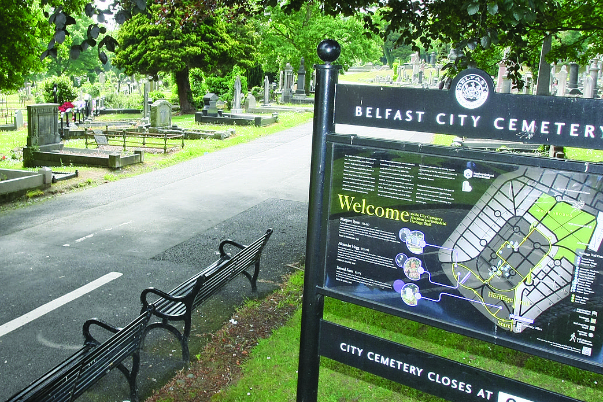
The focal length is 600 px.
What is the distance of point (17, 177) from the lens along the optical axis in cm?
1404

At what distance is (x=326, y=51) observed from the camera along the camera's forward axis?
133 inches

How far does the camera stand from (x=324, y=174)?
139 inches

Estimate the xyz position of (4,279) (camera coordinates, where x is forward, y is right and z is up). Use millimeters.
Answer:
(7936, -4121, -1082)

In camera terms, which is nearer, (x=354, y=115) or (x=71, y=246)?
(x=354, y=115)

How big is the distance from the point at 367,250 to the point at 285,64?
43.0m

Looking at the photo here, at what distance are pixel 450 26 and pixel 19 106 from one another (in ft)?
137

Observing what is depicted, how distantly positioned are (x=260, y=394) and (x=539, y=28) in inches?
328

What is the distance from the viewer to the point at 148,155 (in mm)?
20354

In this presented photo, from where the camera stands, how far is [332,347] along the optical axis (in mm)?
3685

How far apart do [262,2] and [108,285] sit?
507cm

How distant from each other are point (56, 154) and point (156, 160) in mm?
3114

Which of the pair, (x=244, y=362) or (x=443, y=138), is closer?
(x=244, y=362)

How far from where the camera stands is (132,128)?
26102mm

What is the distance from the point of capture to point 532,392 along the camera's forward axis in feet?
10.3

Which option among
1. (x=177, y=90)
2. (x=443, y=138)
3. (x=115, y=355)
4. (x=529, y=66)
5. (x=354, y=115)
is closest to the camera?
(x=354, y=115)

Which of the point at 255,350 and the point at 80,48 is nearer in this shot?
the point at 80,48

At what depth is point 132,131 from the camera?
25.5 metres

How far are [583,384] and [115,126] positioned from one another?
84.6 ft

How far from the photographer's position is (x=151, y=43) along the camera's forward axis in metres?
34.7

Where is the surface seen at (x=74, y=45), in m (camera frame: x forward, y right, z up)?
(3.99, -1.56, 1.07)

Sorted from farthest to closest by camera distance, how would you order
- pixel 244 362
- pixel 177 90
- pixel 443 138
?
1. pixel 177 90
2. pixel 443 138
3. pixel 244 362

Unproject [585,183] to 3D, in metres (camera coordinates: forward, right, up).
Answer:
(2.90, 1.27, 0.08)
